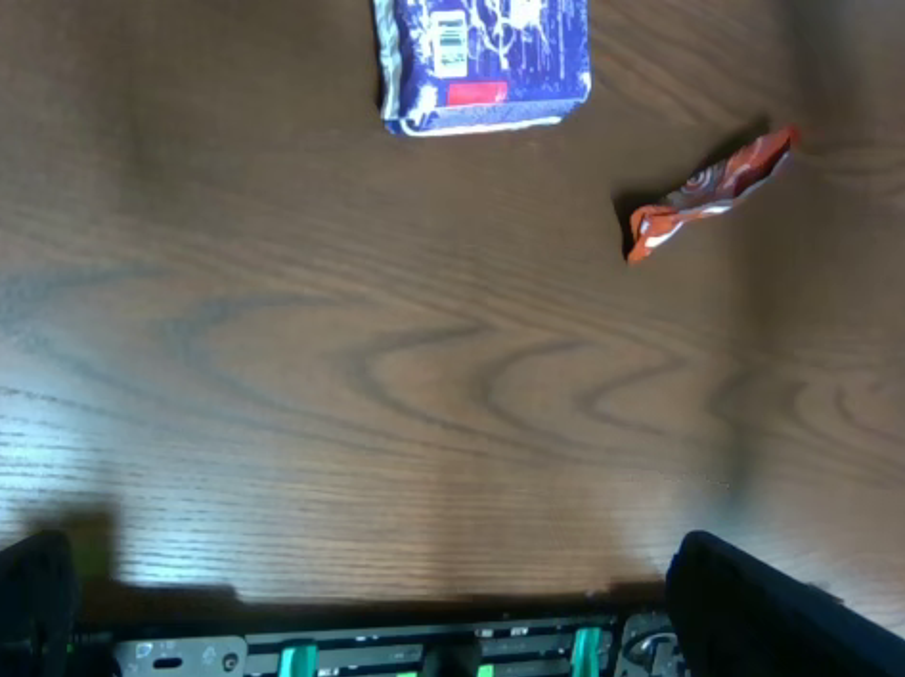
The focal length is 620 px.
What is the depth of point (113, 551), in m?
0.35
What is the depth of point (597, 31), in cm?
43.4
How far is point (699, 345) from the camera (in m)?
0.52
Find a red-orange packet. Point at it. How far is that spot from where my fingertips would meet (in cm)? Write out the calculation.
Where the fingertips would meet: at (363, 565), depth ≈ 9.5 cm
Red-orange packet: at (729, 180), depth ≈ 49.6 cm
Ahead = object depth − fingertip depth = 49.6 − 9.5 = 40.1 cm
Right of the fingertips ≈ 29.1 cm
Down from the fingertips ≈ -16.6 cm
Total distance = √(ahead² + right² + down²) = √(40.1² + 29.1² + (-16.6)²) = 52.3 cm
